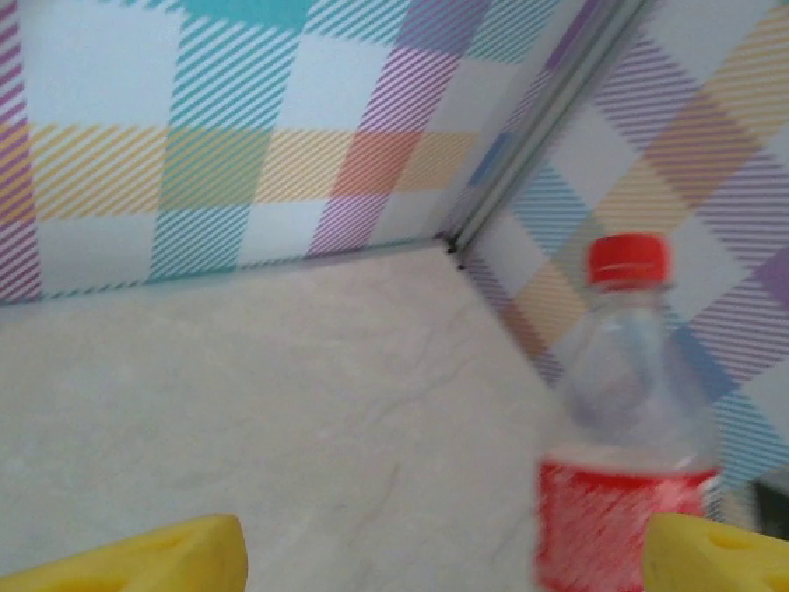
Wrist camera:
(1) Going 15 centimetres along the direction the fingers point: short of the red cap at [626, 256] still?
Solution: nope
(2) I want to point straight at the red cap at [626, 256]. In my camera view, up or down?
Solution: Direction: up.
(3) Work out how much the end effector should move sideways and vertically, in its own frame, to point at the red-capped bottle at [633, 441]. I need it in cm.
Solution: Move 6.2 centimetres right and 3.6 centimetres down.
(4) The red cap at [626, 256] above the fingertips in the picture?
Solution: Yep.
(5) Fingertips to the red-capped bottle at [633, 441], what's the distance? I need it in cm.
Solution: approx 10.5 centimetres
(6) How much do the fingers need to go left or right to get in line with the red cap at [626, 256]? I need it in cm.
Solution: About 6.7 centimetres right, I think.
